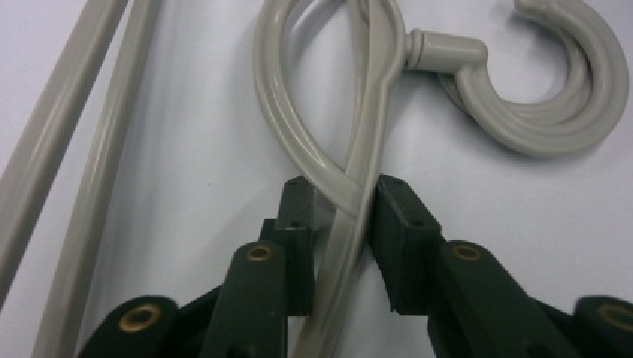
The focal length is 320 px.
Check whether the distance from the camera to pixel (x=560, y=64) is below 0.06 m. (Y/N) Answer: N.
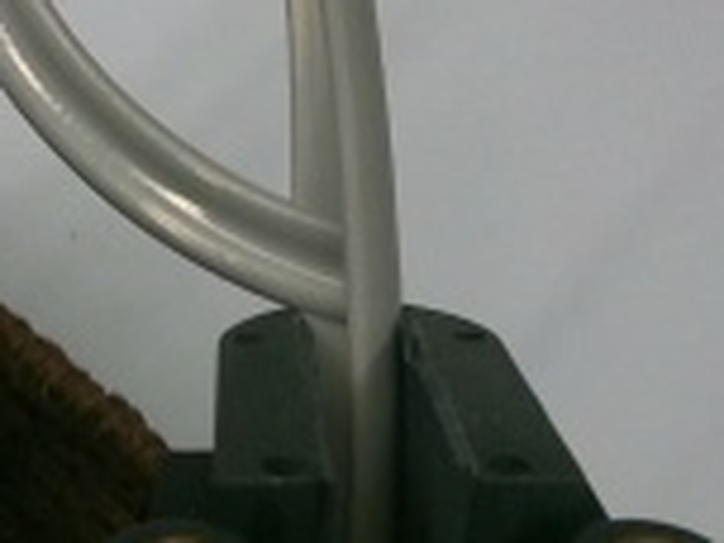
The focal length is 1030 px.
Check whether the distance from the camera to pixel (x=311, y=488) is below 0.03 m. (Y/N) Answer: N.
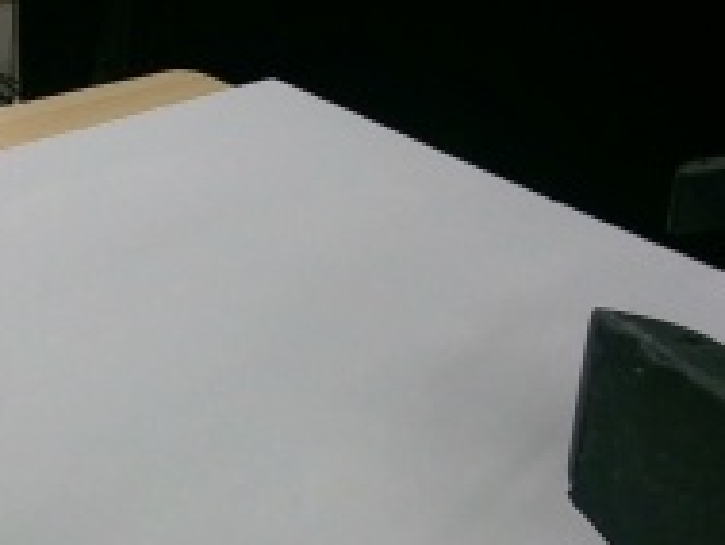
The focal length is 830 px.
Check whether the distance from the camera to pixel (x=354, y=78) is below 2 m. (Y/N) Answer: Y.
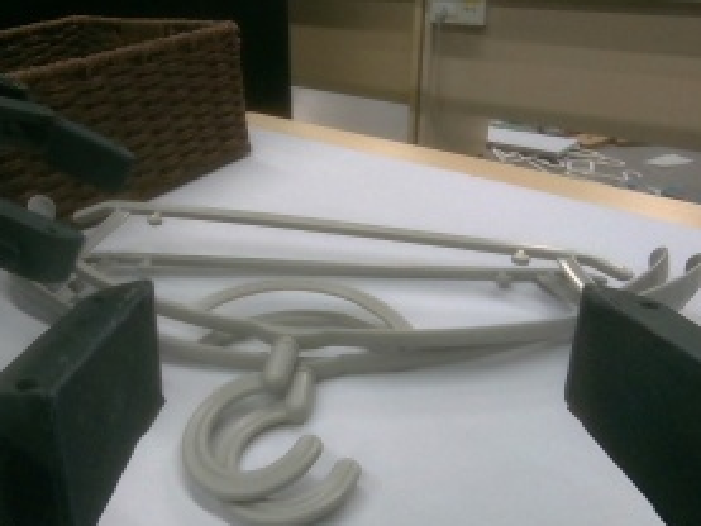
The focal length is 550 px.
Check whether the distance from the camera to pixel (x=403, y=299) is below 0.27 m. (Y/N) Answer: N.
